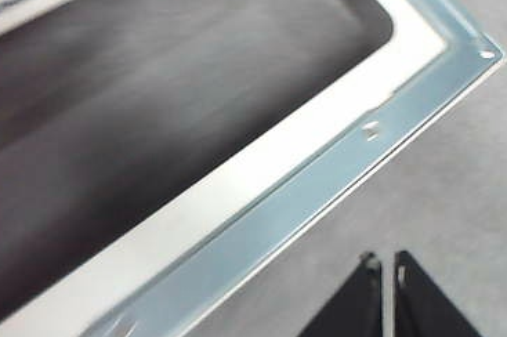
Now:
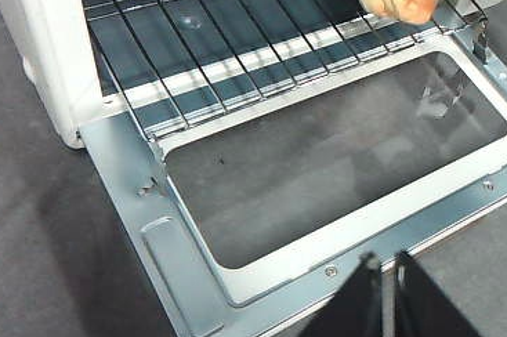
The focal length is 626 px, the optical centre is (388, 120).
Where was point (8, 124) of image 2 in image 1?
out of view
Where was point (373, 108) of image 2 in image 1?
[182, 5]
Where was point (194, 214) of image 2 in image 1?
out of view
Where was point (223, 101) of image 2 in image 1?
out of view
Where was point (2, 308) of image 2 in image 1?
out of view
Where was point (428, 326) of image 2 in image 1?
on the gripper
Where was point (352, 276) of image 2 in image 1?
on the gripper
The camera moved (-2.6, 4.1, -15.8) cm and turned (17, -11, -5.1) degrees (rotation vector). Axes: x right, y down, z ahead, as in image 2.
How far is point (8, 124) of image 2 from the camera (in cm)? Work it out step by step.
Match in image 1: out of view, so can't triangulate
Depth by eye ≈ 40.2 cm
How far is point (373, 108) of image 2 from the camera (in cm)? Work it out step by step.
Match in image 1: (182, 5)
Lens distortion: small
Without the rotation = (182, 5) rotated by (-17, 11, 5.1) degrees = (313, 182)
Disparity in y = 182 − 108 = 74 px
Pixels from centre = 182 − 120 = 62 px
Depth = (focal length × move down − pixels from centre × move ahead) ÷ disparity = (626 × 4.1 − 62 × (-15.8)) ÷ 74 = (2566.6 − (-979.6)) ÷ 74 = 3546.2 ÷ 74 = 47.9 cm
